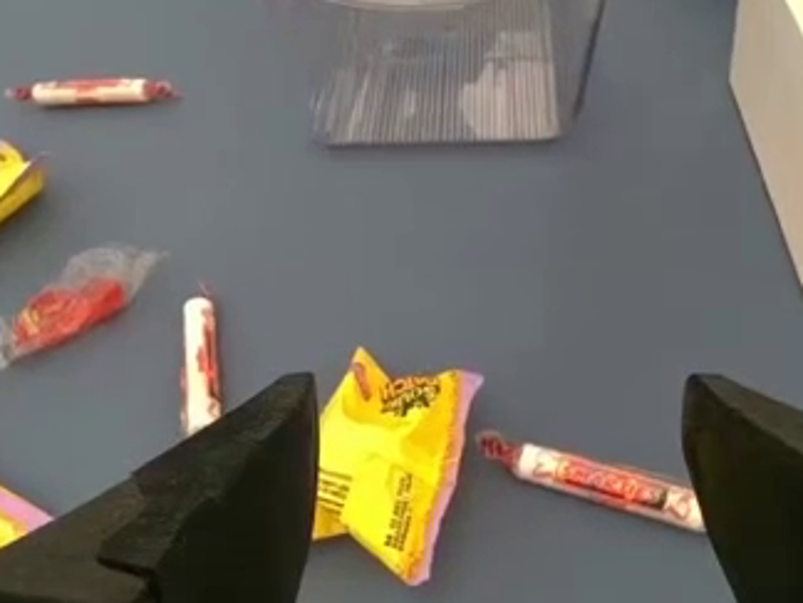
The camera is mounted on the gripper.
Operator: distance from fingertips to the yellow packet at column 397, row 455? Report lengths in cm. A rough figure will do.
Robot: 16 centimetres
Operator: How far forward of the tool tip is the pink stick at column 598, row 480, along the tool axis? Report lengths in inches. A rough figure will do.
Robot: 5 inches
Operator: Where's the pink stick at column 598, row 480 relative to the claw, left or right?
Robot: right
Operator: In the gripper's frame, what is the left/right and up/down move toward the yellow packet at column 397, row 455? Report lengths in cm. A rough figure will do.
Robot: 2 centimetres left and 8 centimetres down
